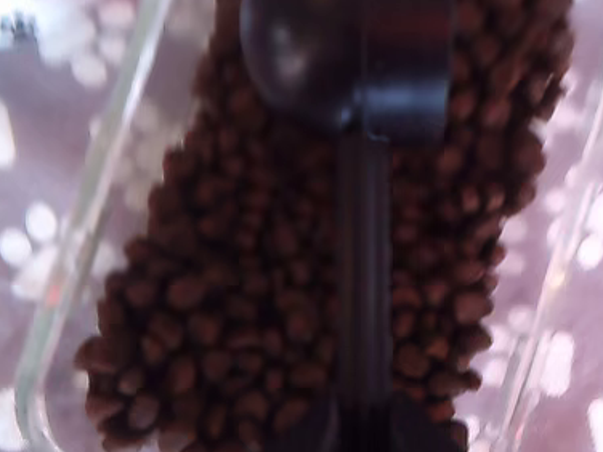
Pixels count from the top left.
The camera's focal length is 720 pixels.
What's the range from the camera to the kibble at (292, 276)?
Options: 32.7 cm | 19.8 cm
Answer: 19.8 cm
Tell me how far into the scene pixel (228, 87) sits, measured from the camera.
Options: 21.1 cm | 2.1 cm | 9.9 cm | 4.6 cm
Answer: 21.1 cm
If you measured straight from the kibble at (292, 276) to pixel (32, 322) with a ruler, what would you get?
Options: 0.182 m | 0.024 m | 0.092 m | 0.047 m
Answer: 0.092 m
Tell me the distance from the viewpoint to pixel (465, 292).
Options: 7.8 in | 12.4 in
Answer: 7.8 in
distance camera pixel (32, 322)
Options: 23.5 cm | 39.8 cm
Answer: 23.5 cm
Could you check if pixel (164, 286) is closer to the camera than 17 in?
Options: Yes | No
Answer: Yes
